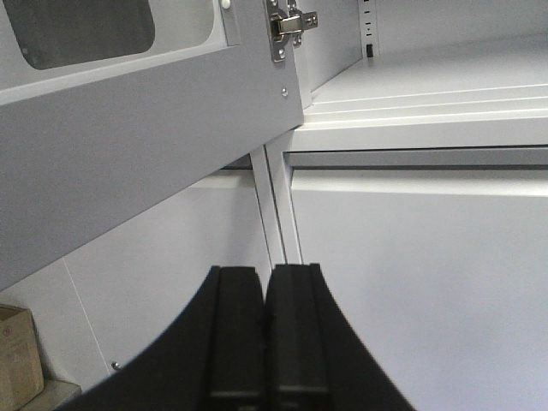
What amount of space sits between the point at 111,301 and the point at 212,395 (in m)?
0.743

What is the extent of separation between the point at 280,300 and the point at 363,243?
14.84 inches

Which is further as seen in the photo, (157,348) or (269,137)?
(269,137)

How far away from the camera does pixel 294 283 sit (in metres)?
0.104

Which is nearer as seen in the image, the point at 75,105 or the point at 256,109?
the point at 75,105

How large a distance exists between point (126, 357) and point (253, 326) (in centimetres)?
79.5

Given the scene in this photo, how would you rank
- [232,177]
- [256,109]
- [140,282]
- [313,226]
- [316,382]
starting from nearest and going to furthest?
1. [316,382]
2. [256,109]
3. [313,226]
4. [232,177]
5. [140,282]

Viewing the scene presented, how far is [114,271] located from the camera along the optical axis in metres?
0.705

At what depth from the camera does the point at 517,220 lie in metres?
0.374

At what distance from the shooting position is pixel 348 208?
450mm

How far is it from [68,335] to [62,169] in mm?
762

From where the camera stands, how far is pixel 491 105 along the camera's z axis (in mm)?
377

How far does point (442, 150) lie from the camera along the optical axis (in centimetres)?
38.8

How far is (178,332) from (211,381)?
1.4 cm

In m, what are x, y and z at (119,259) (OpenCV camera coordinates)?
(-0.231, 0.118, 0.685)

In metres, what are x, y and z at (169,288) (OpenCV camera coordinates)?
(-0.145, 0.158, 0.655)

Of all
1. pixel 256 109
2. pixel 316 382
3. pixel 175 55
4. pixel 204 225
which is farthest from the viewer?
pixel 204 225

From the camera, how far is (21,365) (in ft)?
2.951

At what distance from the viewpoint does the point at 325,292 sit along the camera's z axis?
0.334ft

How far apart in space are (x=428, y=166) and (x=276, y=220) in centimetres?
18.1

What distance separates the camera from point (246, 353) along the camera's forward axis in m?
0.083

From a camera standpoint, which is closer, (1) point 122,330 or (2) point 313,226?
(2) point 313,226

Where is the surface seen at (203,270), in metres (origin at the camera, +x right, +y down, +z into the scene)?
(-0.084, 0.118, 0.598)
